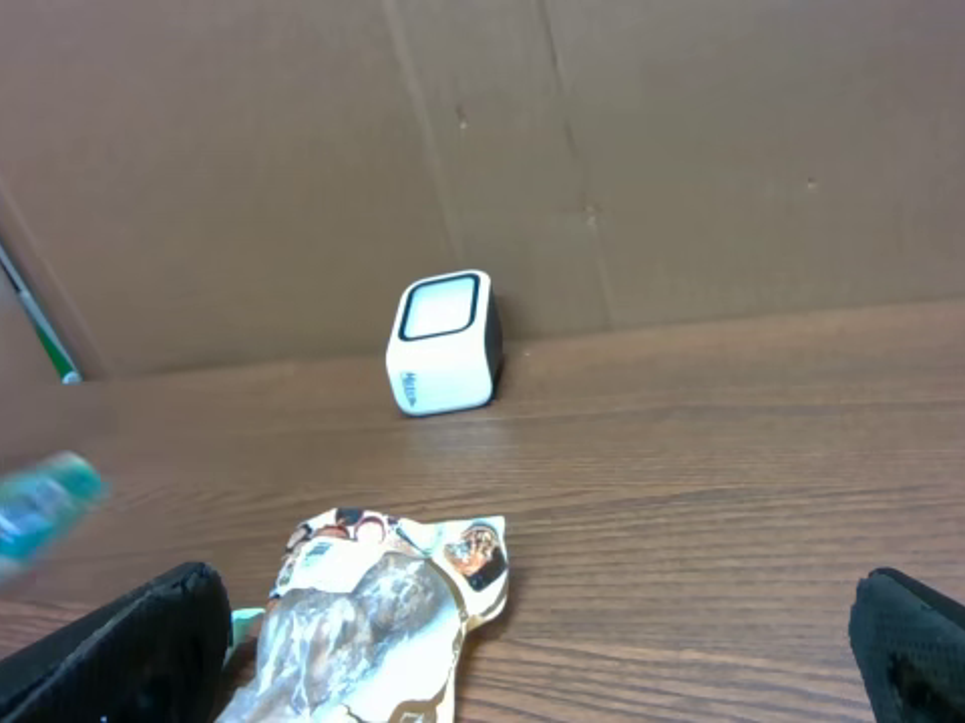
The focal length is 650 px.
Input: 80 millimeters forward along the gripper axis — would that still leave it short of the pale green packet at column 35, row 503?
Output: Yes
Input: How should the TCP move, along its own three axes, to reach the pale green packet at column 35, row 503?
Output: 9.3 inches to the left; 4.5 inches down; 6.7 inches forward
